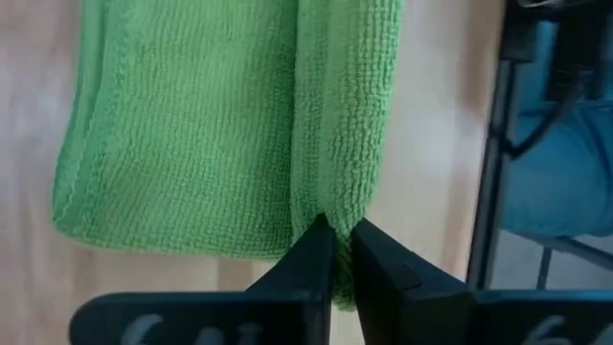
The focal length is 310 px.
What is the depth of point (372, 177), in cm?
9.8
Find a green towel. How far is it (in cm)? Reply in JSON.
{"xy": [222, 147], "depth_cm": 11.5}
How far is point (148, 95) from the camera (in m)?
0.107
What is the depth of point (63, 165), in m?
0.102
